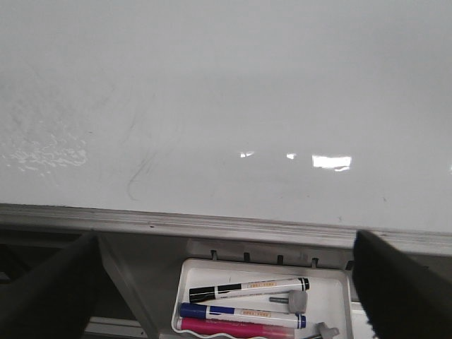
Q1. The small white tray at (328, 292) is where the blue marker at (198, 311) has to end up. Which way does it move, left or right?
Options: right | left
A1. right

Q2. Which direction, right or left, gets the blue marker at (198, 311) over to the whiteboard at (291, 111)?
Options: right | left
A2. right

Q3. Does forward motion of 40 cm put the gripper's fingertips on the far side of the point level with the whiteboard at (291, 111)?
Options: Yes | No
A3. Yes

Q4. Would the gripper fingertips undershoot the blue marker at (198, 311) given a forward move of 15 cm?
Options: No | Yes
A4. Yes

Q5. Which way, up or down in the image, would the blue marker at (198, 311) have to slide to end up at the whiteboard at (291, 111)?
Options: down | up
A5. up

